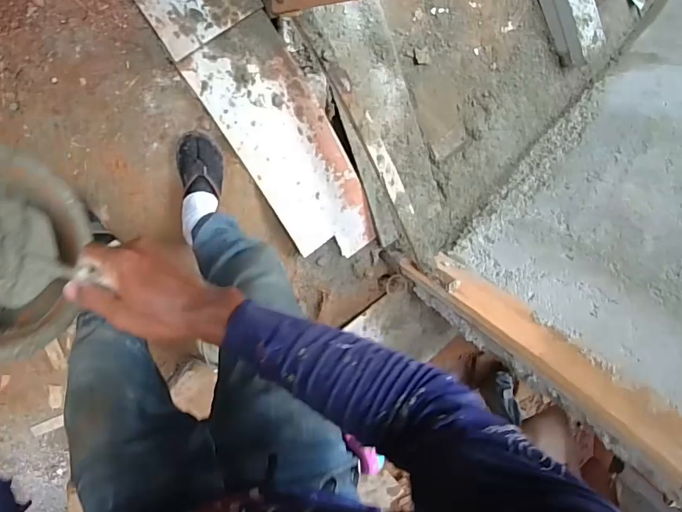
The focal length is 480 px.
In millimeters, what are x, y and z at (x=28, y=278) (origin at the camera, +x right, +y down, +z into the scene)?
(-284, 25, 375)

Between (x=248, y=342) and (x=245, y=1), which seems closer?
(x=248, y=342)

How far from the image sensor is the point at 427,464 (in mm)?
344

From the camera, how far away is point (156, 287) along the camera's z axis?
15.23 inches

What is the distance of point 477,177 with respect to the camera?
5.284 ft

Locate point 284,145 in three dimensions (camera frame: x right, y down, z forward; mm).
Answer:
(-142, -283, 1217)

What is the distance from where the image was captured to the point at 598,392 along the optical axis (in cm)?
86.3

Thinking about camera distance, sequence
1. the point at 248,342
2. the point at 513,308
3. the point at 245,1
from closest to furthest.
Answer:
the point at 248,342, the point at 245,1, the point at 513,308

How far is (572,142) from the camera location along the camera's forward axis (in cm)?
160.4

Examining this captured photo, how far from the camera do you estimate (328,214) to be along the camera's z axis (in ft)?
4.530

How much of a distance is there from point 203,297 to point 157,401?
35.1 centimetres

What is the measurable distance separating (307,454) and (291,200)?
861 mm

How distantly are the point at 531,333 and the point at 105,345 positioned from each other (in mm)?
908

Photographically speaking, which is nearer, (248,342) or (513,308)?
(248,342)

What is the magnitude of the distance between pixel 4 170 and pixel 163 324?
0.305 m

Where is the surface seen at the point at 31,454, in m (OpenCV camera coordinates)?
(-0.942, 0.679, 1.223)

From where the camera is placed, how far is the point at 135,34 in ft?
3.082

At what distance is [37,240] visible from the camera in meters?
0.391

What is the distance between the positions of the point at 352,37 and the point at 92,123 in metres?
0.715

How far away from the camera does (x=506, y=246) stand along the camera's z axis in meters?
1.401

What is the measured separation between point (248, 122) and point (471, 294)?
72.4cm

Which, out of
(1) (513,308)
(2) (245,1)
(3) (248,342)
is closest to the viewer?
(3) (248,342)
